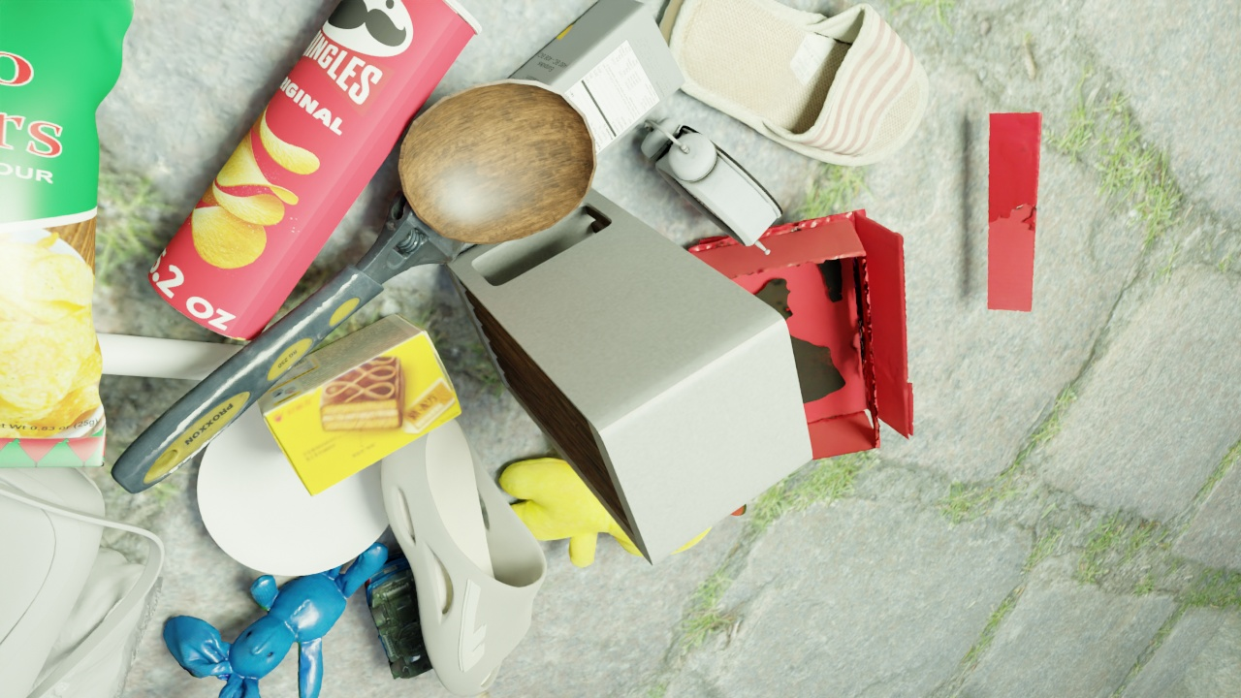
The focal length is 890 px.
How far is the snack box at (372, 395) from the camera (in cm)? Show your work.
Opposite edges: (277, 444), (438, 355)
Physical span across the line of sight ≈ 11.7 cm
Apparent span = √((438 − 277)² + (444 − 355)²) = 184 px
Distance from the camera = focal length × physical span ÷ apparent span = 890 × 11.7 ÷ 184 = 56.6 cm
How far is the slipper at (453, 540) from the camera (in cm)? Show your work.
Opposite edges: (415, 440), (486, 689)
Physical span across the line of sight ≈ 19.4 cm
Apparent span = √((486 − 415)² + (689 − 440)²) = 259 px
Distance from the camera = focal length × physical span ÷ apparent span = 890 × 19.4 ÷ 259 = 66.7 cm
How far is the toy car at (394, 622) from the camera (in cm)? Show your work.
Opposite edges: (391, 556), (415, 676)
Physical span across the line of sight ≈ 9.8 cm
Apparent span = √((415 − 391)² + (676 − 556)²) = 122 px
Distance from the camera = focal length × physical span ÷ apparent span = 890 × 9.8 ÷ 122 = 71.5 cm
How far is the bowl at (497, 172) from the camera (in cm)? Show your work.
Opposite edges: (398, 162), (595, 162)
Physical span across the line of sight ≈ 11.6 cm
Apparent span = 595 − 398 = 197 px
Distance from the camera = focal length × physical span ÷ apparent span = 890 × 11.6 ÷ 197 = 52.4 cm
